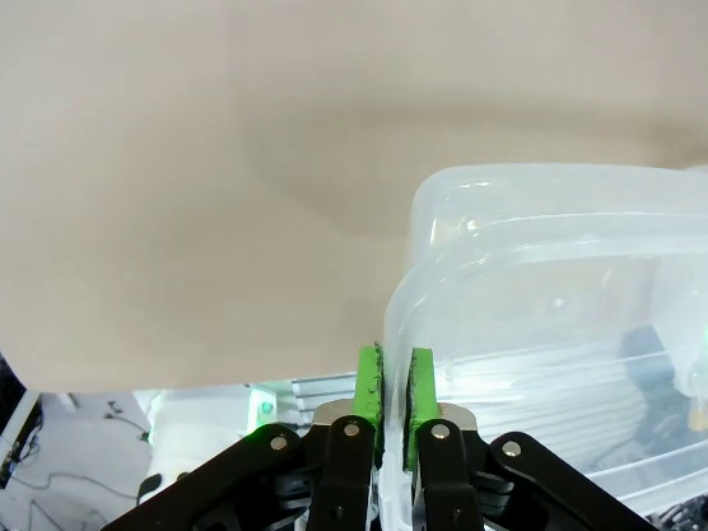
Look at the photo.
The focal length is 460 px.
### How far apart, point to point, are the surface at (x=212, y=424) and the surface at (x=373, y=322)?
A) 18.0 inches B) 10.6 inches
B) 10.6 inches

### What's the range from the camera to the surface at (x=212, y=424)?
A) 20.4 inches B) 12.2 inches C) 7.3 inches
A) 20.4 inches

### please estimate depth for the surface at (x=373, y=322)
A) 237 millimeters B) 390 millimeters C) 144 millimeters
B) 390 millimeters

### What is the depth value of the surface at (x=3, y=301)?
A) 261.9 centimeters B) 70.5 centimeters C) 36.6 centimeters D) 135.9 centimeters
C) 36.6 centimeters

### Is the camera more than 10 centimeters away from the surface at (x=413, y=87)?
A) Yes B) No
A) Yes

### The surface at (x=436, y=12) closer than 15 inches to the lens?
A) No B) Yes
B) Yes

